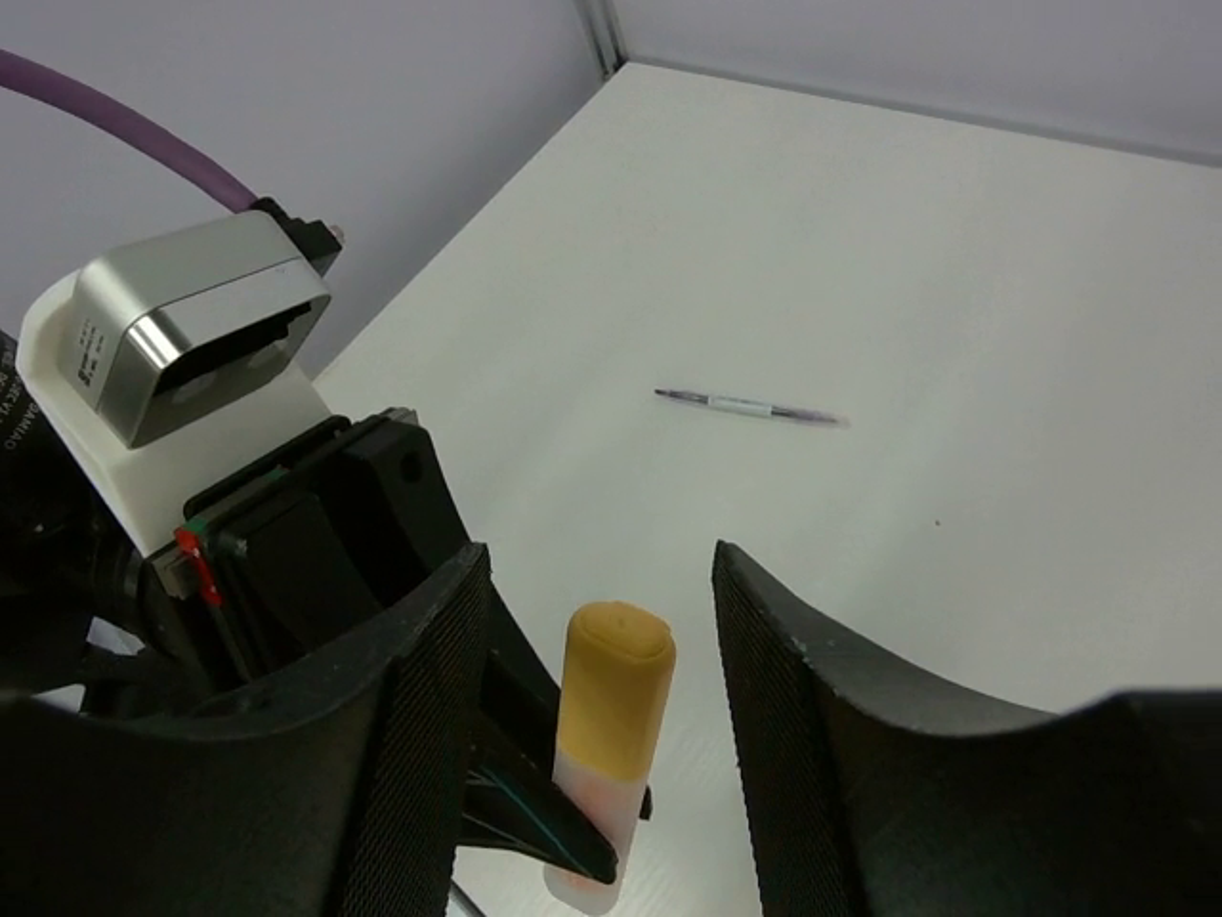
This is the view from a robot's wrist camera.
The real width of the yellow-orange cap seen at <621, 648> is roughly 0.9 inches.
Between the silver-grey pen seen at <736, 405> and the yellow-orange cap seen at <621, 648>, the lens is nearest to the yellow-orange cap.
